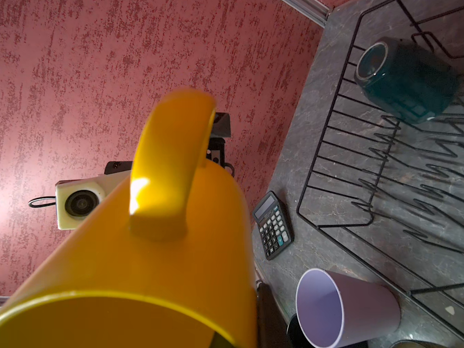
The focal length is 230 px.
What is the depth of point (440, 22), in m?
0.37
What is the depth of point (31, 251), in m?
0.64
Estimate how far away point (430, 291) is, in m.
0.30
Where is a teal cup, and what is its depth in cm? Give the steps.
Position in the image: (410, 83)
Edges: (362, 56), (449, 104)
Size in pixels = √((449 - 362)² + (104 - 56)²) = 99 px
True size ≈ 13.0 cm
Depth = focal length · true size / size in pixels = 230 · 13.0 / 99 = 30.2 cm
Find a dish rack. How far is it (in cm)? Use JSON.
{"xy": [444, 200], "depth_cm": 31.2}
